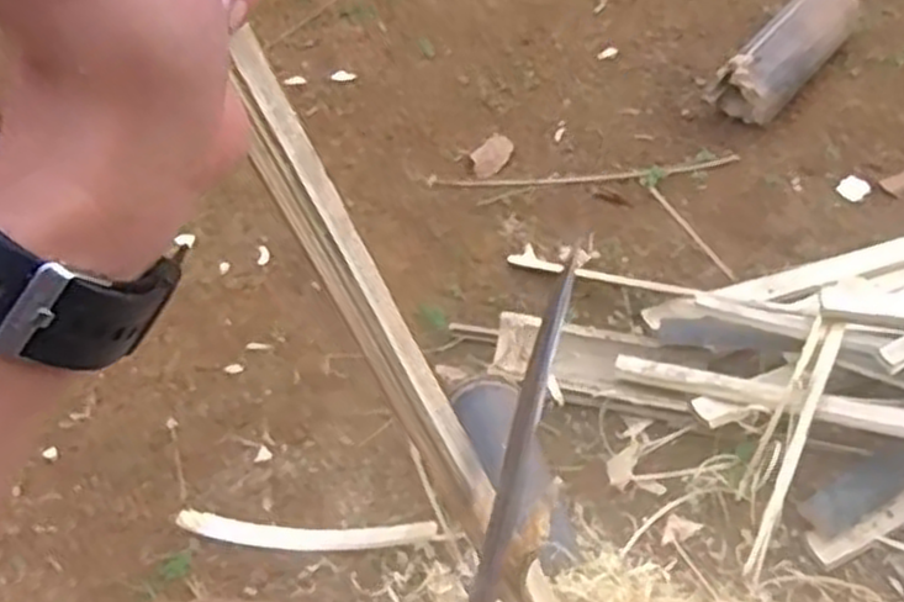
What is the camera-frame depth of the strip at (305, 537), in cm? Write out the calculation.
Opposite edges: (177, 526), (440, 538)
True span across the view ≈ 26.5 cm
Span in pixels = sqrt((440 - 177)^2 + (538 - 526)^2) = 263 px
Focal length ≈ 920 px
Distance from the camera = focal length * true span / span in pixels = 920 * 26.5 / 263 = 92.7 cm
